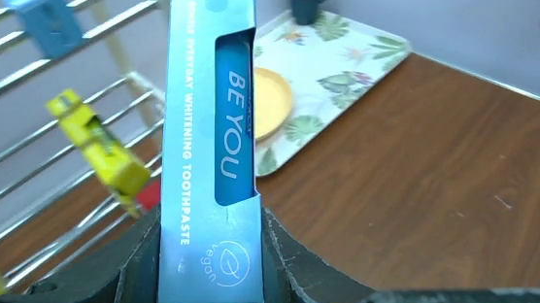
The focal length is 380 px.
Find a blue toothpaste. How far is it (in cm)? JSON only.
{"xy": [232, 61], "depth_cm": 13.8}
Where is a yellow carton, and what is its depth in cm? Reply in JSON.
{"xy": [116, 165], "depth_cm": 35.6}
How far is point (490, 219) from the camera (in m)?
0.498
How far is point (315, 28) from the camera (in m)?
0.844
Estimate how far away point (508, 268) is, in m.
0.454
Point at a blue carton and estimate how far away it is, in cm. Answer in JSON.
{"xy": [211, 217], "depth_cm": 11.7}
